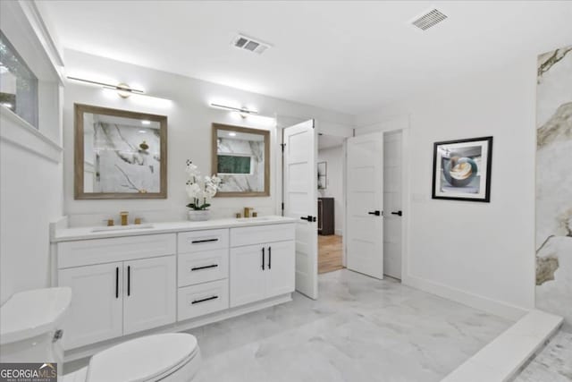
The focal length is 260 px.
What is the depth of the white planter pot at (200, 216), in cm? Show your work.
Opposite edges: (187, 215), (210, 215)
True span ≈ 25.2 cm
Span in the image = 210 - 187 = 23 px
Depth = focal length × true span / span in the image = 260 × 25.2 / 23 = 284.9 cm
